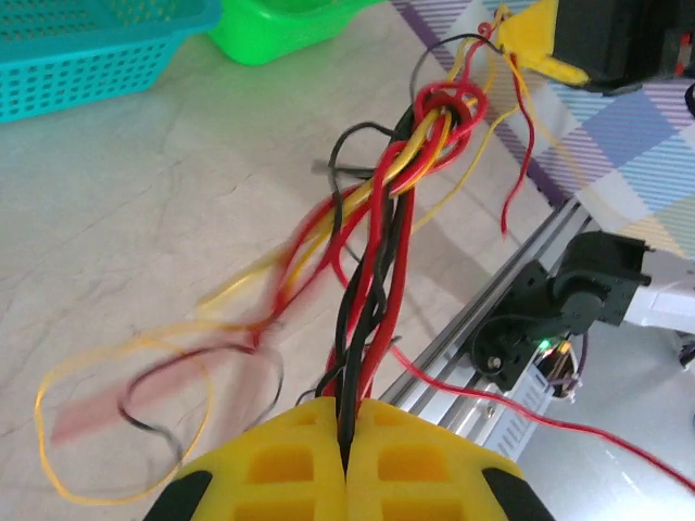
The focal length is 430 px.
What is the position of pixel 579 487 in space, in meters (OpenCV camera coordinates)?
(0.256, 0.243, 0.453)

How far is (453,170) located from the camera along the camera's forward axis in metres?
0.575

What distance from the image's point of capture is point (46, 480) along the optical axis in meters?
0.254

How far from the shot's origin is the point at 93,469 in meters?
0.267

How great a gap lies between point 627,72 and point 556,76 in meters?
0.041

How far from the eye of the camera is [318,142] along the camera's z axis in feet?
1.563

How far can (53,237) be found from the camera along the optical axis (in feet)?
1.016

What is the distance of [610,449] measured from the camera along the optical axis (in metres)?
0.500

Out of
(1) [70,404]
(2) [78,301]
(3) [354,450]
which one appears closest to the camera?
(3) [354,450]

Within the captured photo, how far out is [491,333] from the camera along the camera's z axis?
470 mm

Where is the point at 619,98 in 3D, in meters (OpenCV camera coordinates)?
(0.402, -0.237, 0.609)

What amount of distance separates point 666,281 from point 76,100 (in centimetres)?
52.4

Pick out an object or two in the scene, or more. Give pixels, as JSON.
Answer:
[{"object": "red knot", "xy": [451, 109]}]

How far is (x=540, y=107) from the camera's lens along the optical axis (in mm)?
682

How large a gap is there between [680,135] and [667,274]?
0.329 meters

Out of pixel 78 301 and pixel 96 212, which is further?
pixel 96 212

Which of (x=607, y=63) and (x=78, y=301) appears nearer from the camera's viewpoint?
(x=607, y=63)

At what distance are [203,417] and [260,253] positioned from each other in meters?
0.145
